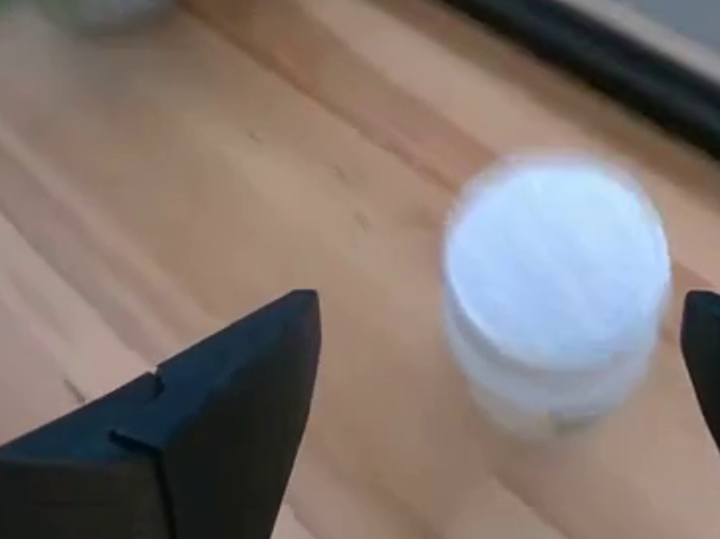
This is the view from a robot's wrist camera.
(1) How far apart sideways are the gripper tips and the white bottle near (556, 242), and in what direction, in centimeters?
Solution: 1.0 centimeters to the right
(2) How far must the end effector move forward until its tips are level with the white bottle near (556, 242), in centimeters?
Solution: 2.0 centimeters
